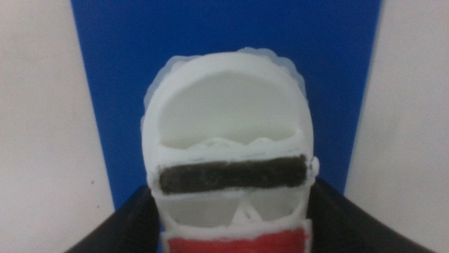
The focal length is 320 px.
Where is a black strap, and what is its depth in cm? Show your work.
Pixel: (231, 174)
Endpoints: (159, 182), (306, 170)
Span in pixels = sqrt((306 - 159)^2 + (182 - 170)^2) = 147 px
Actual span: about 4.3 cm
Distance from the camera = focal length * actual span / span in pixels = 320 * 4.3 / 147 = 9.4 cm
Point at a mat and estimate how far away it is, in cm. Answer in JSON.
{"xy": [112, 83], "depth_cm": 11.5}
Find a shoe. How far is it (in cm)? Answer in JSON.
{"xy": [228, 147], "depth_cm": 9.4}
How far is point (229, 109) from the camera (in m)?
0.097
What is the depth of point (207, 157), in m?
0.092
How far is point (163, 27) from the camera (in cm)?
10.5
